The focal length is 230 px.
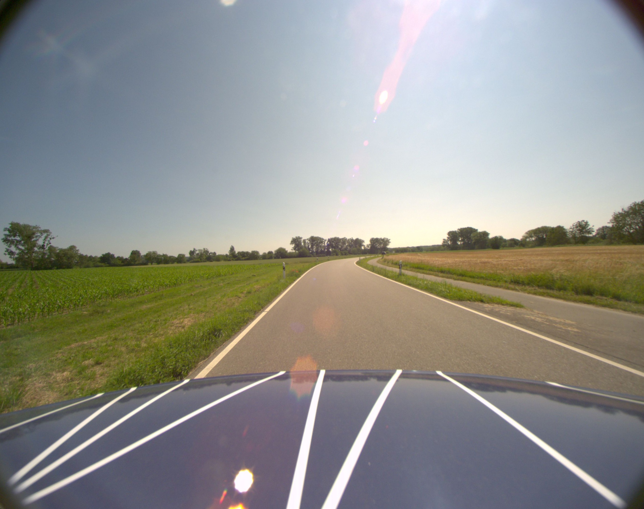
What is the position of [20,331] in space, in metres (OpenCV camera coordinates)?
(-10.33, 2.55, 7.73)

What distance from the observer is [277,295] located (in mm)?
9079

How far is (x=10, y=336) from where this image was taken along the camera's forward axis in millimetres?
7163

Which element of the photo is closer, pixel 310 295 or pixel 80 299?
pixel 310 295

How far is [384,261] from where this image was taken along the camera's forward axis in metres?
39.4

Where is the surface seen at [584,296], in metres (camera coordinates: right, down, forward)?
(8.98, 1.36, 7.77)

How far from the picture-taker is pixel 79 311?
33.3 ft

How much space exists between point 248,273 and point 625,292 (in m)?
29.2

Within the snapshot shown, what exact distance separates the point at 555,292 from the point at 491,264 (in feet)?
36.2

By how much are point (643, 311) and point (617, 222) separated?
121450 mm

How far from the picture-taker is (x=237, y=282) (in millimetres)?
20122

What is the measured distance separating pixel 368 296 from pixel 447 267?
14141 mm

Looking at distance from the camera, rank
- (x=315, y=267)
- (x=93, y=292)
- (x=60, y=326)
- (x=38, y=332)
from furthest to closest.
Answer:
(x=315, y=267) → (x=93, y=292) → (x=60, y=326) → (x=38, y=332)

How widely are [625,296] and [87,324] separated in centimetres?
1867

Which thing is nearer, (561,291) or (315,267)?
(561,291)

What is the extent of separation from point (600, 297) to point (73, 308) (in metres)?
20.7

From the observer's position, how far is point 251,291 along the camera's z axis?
14690 millimetres

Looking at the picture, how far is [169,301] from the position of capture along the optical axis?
12.8 metres

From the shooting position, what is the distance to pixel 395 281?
13.0 m

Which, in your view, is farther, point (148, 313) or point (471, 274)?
point (471, 274)

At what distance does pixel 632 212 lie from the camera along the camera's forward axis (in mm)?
76143

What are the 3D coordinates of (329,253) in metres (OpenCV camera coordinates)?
(1.40, -0.68, 49.98)

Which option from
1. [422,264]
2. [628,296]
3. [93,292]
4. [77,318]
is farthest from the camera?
[422,264]
